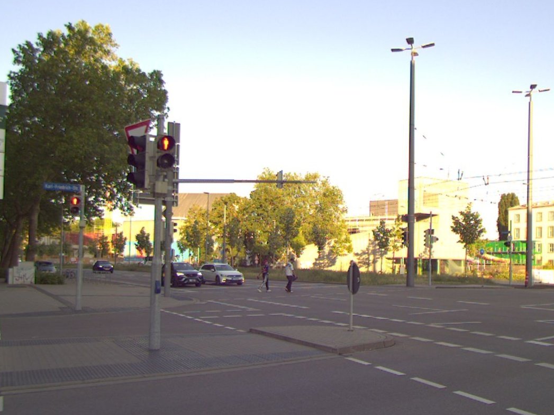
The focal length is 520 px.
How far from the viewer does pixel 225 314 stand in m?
13.6

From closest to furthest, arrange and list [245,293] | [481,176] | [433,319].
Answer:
[433,319] → [245,293] → [481,176]

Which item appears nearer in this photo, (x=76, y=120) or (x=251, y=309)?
(x=251, y=309)

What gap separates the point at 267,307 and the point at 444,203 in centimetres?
6361

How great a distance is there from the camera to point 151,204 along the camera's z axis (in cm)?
832

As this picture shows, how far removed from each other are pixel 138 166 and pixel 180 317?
524cm

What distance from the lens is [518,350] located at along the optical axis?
8035 millimetres

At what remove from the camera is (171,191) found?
2414 cm

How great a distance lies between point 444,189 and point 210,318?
6711 cm

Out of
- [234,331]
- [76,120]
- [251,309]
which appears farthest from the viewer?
[76,120]

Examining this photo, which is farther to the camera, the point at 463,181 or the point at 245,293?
the point at 463,181

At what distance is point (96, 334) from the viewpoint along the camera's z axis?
9130mm

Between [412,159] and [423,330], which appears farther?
[412,159]

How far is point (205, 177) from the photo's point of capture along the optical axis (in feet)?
81.3

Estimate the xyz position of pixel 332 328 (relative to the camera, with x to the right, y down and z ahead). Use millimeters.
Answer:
(1028, 2158, 9486)

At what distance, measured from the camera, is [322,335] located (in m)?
8.67

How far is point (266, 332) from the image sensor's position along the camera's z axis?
31.5 feet

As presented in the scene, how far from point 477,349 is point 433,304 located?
8.39 m

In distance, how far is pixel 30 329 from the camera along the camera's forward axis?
10.1 meters

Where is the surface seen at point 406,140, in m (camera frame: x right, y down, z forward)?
(7.99, -3.91, 32.15)

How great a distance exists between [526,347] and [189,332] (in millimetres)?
5891

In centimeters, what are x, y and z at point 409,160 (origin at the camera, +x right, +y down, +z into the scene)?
(817, -274, 3209)

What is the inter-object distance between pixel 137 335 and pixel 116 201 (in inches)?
1546
